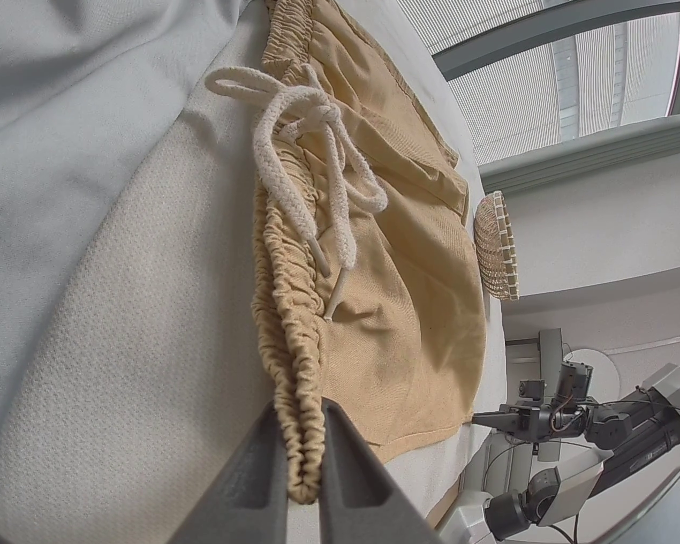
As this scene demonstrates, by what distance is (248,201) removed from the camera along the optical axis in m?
0.123

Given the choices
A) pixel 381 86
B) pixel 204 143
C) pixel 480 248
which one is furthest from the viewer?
pixel 480 248

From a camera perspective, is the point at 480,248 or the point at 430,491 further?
the point at 480,248

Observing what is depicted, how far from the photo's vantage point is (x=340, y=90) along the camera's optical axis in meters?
0.161

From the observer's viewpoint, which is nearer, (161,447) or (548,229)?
(161,447)

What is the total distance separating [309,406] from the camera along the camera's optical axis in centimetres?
7.3

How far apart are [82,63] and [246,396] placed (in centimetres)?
13.9

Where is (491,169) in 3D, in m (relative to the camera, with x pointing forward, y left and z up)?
(1.704, -1.036, 0.668)

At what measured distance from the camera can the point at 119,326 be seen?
0.071 metres

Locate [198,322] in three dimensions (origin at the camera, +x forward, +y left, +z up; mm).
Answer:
(95, 53, -19)

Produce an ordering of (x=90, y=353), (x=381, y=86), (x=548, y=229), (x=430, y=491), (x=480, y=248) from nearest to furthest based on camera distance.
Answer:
(x=90, y=353) < (x=381, y=86) < (x=430, y=491) < (x=480, y=248) < (x=548, y=229)

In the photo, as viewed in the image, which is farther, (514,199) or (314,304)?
(514,199)

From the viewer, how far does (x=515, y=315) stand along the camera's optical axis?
219.3 centimetres

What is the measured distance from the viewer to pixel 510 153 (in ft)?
5.409

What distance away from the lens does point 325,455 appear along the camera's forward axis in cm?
6.5

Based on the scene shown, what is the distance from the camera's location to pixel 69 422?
5.2cm

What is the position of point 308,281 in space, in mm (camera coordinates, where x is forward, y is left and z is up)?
(95, 11, -3)

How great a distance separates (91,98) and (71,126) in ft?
0.045

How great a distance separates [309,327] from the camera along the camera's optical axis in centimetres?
8.9

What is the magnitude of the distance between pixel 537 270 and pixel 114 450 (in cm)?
221.5

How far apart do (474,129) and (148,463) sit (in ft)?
6.287

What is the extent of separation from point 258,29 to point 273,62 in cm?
5.6

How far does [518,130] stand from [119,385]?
6.656 ft
